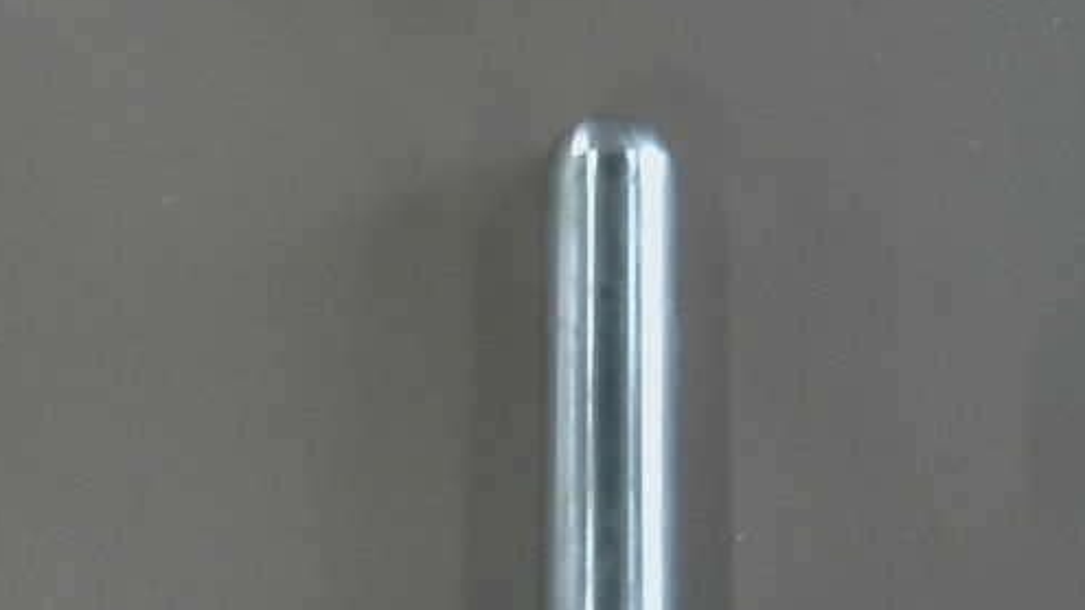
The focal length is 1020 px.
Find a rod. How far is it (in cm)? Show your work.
Location: (608, 418)
Opposite edges: (551, 412), (672, 413)
Apparent size = sqrt((672 - 551)**2 + (413 - 412)**2) = 121 px
Actual size ~ 2.1 cm
Distance from the camera = focal length * actual size / apparent size = 1020 * 2.1 / 121 = 17.7 cm
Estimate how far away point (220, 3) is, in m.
0.199
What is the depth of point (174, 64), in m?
0.199
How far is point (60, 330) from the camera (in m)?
0.197
